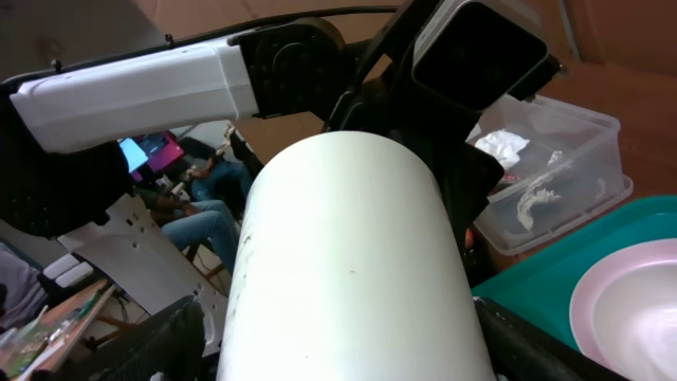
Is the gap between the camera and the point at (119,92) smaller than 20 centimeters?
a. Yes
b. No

b

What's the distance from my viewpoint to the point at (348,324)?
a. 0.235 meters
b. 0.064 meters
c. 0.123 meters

b

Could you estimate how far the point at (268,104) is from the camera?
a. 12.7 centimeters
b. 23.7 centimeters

b

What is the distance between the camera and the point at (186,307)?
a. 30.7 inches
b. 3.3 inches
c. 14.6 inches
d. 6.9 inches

b

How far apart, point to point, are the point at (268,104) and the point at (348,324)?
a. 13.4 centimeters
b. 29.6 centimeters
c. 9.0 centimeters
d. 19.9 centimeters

d

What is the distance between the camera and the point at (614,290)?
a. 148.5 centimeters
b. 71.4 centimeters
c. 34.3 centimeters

c

